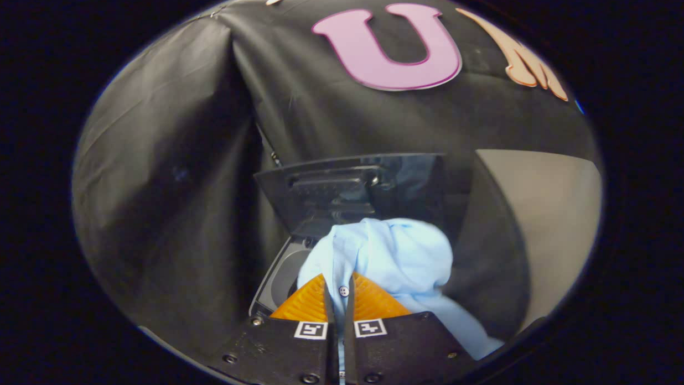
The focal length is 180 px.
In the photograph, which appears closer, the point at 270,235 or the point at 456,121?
the point at 456,121

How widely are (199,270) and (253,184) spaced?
0.327m

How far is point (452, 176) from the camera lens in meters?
0.411

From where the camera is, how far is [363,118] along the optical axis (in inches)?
16.31

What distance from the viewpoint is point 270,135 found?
0.497 m

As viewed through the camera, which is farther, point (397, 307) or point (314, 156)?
point (314, 156)

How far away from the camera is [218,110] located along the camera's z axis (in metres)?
0.358

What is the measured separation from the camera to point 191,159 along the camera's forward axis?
32.8 cm

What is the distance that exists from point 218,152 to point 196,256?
0.314 metres

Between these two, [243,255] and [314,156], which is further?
[314,156]

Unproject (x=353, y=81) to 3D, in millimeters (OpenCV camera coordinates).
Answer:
(28, -305, 353)

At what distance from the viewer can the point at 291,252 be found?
410 mm

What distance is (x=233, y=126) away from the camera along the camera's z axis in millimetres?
419

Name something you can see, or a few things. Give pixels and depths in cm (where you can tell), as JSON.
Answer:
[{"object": "washing machine", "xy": [270, 280], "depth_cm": 33.6}, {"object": "light blue shirt", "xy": [395, 258]}]

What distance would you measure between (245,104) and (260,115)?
0.067 meters

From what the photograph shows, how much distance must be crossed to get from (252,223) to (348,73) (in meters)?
0.520

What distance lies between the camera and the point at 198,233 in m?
0.330

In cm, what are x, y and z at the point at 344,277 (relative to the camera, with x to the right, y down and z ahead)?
(0.2, 7.0, 11.6)
